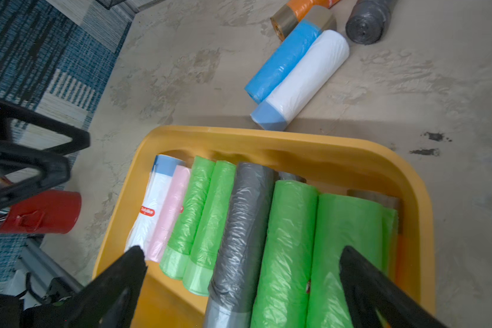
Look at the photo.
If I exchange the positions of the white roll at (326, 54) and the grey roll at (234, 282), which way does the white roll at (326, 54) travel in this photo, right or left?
left
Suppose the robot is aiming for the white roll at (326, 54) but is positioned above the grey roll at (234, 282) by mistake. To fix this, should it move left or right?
right
